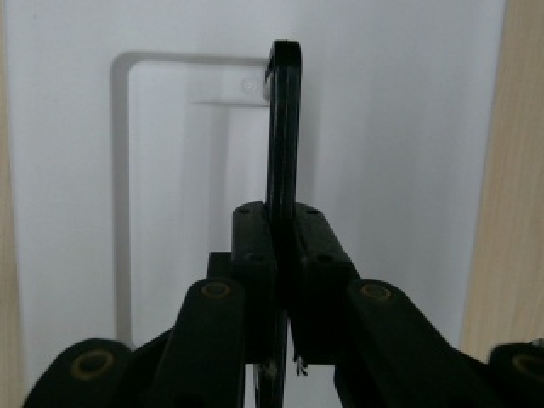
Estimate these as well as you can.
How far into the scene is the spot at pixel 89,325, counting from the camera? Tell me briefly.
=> Estimated at 0.275 meters.
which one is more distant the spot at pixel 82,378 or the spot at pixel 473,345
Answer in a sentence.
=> That would be the spot at pixel 473,345.
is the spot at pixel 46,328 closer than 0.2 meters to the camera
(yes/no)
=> No
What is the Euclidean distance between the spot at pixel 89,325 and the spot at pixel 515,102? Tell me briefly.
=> Roughly 0.386 meters in a straight line.
